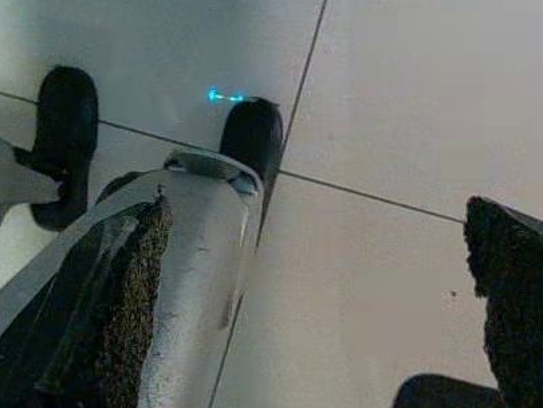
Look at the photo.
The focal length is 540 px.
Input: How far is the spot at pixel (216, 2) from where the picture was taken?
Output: 59.6 centimeters
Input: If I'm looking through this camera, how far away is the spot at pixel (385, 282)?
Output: 67.2 centimeters
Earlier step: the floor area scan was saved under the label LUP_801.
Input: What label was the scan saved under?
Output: The scan was saved under the label LUP_801.
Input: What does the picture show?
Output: It shows a light tiled floor seen from above, with dark shoes, a scuffed grey object, rough dark pieces at the edges and a small cyan glow.
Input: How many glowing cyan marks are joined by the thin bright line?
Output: Two glowing cyan marks are joined by the line.
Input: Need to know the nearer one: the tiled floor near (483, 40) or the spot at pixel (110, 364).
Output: The spot at pixel (110, 364)
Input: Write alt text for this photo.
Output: Downward view of a pale tiled floor with dark shoes and a worn grey piece of equipment.
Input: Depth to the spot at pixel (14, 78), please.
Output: 62.4 centimeters
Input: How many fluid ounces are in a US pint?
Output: There are 16 US fluid ounces in a US pint.
